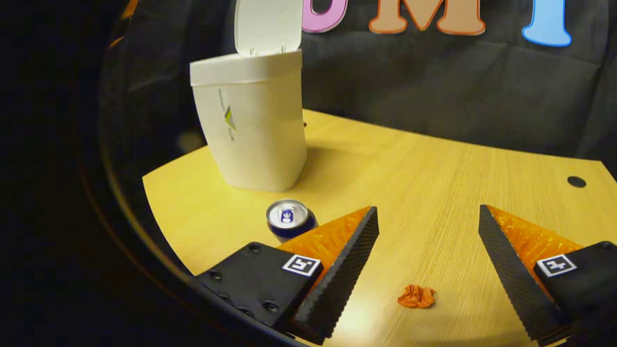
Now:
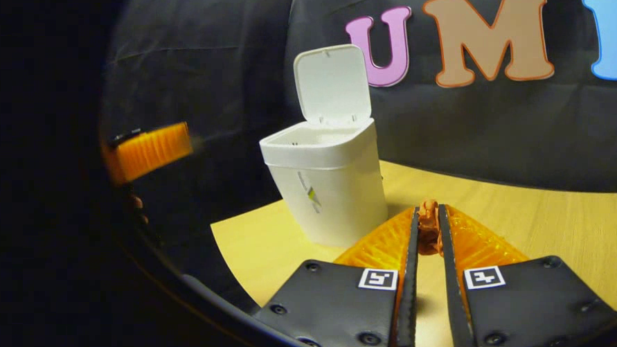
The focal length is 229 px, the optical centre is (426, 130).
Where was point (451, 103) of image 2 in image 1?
[381, 50]
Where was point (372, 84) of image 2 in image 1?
[306, 30]
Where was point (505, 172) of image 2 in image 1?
[428, 124]
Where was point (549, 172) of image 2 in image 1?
[472, 126]
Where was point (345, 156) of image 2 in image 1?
[267, 69]
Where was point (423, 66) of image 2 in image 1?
[359, 14]
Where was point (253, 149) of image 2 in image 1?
[185, 96]
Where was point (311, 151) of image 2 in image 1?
[234, 63]
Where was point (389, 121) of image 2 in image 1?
[318, 66]
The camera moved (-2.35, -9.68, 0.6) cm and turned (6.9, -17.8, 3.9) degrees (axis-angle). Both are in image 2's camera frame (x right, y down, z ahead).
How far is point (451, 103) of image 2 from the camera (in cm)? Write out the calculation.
Same point in image 1: (381, 50)
Lens distortion: too large to triangulate
Depth by eye: about 71.8 cm
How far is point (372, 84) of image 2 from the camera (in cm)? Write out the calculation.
Same point in image 1: (306, 30)
Lens distortion: too large to triangulate
Depth by eye: about 83.9 cm
